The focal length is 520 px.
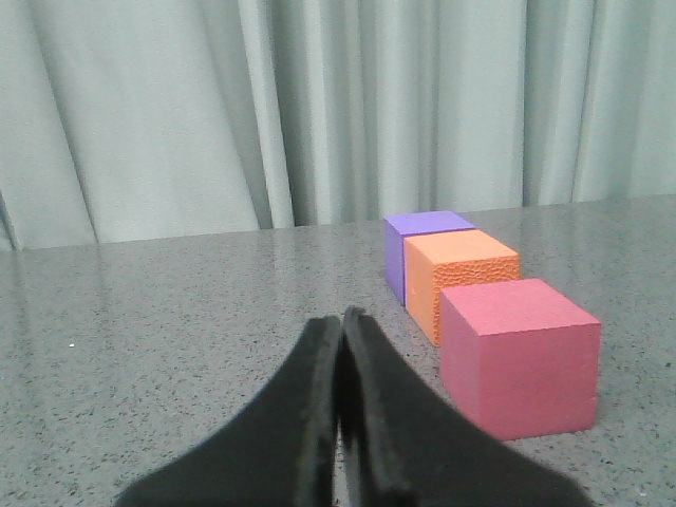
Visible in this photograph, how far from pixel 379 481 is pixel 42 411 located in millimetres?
310

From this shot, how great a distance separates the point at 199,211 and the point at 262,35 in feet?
0.742

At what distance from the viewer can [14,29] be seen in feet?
1.848

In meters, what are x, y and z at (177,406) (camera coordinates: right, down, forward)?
(-0.092, 0.101, 0.300)

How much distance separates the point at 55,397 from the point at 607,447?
1.009 ft

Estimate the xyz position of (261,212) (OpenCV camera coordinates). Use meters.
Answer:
(-0.102, -0.023, 0.682)

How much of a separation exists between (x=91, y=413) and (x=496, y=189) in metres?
0.547

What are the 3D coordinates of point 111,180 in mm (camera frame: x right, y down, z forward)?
(-277, -61, 634)

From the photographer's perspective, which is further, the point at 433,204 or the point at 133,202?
the point at 433,204

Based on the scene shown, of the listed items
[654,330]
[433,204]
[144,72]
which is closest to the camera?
[654,330]

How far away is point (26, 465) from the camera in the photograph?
0.259 meters

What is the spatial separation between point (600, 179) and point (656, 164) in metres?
0.086

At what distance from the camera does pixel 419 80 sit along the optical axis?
0.661 metres

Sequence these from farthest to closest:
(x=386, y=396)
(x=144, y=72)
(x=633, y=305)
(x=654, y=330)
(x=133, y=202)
1. (x=133, y=202)
2. (x=144, y=72)
3. (x=633, y=305)
4. (x=654, y=330)
5. (x=386, y=396)

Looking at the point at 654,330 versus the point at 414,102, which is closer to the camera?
the point at 654,330

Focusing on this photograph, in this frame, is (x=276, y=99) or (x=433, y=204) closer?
(x=276, y=99)

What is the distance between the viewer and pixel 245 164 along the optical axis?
663 mm

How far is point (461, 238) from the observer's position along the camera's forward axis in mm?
382

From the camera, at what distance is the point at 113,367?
0.349m

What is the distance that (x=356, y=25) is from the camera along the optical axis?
65.3cm

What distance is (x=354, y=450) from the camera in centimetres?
8.6

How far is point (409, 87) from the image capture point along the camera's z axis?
64.8 cm

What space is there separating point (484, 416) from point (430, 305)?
105 millimetres
